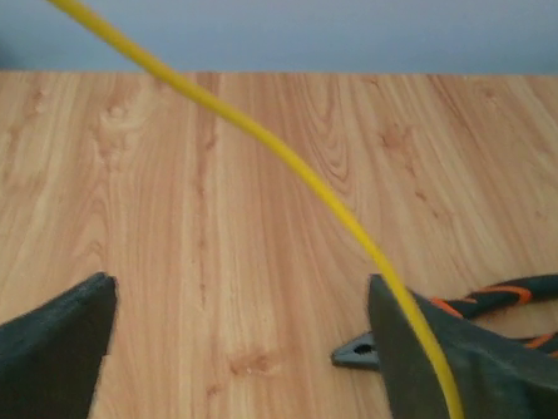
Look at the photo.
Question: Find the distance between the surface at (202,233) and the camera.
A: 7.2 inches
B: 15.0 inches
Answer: B

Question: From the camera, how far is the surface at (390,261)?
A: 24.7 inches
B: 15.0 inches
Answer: B

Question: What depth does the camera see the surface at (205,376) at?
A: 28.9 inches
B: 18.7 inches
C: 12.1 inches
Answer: C

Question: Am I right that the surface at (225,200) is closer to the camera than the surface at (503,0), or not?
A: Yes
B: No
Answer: A

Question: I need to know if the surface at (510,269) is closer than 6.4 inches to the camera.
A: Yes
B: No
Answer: B

